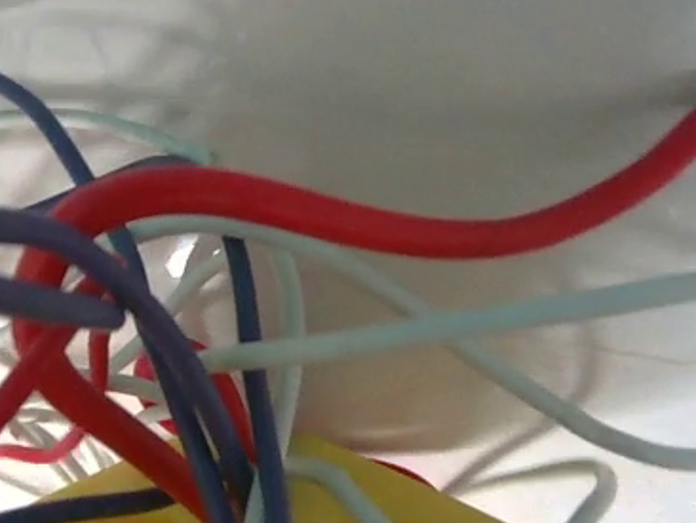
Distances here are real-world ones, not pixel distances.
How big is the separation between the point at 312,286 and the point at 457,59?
0.030 m

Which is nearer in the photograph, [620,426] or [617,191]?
[617,191]

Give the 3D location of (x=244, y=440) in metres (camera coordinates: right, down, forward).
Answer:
(-0.010, 0.016, 0.070)

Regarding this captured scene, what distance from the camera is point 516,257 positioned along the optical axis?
7.8 cm

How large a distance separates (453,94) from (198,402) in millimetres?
35

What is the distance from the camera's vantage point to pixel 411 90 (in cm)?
6.9

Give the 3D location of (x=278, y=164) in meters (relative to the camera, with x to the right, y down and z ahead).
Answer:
(-0.007, -0.010, 0.076)

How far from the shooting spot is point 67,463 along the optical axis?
109mm

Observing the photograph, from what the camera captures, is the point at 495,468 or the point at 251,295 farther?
the point at 495,468

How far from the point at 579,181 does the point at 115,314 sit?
0.044 meters

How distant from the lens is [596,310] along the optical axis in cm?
7.7

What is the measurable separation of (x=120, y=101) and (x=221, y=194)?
0.76 inches

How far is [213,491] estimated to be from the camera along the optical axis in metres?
0.064

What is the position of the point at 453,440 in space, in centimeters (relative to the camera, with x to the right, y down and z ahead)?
(1.3, 2.2, 9.8)

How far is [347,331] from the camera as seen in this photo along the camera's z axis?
2.93 inches

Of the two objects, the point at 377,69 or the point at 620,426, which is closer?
the point at 377,69

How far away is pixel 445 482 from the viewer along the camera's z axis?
0.104 metres

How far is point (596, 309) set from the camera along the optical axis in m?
0.077

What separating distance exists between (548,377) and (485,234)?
26 mm

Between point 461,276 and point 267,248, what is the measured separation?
20 mm

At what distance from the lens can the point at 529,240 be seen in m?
0.070
